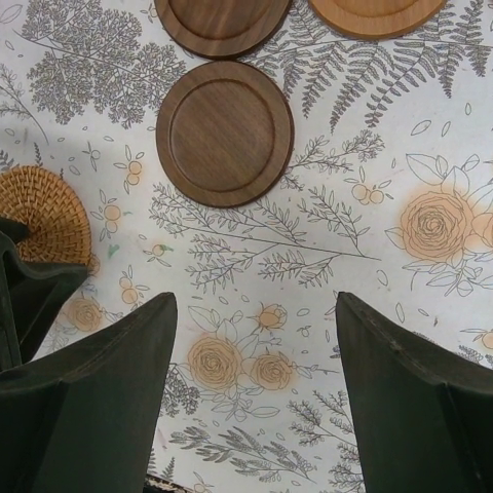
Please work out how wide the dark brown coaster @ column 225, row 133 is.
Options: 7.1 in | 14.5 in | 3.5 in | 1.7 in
3.5 in
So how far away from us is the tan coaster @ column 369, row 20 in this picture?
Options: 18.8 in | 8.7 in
8.7 in
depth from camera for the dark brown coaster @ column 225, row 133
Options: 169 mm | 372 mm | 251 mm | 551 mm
251 mm
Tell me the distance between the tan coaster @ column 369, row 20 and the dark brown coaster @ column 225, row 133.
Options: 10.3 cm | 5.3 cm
10.3 cm
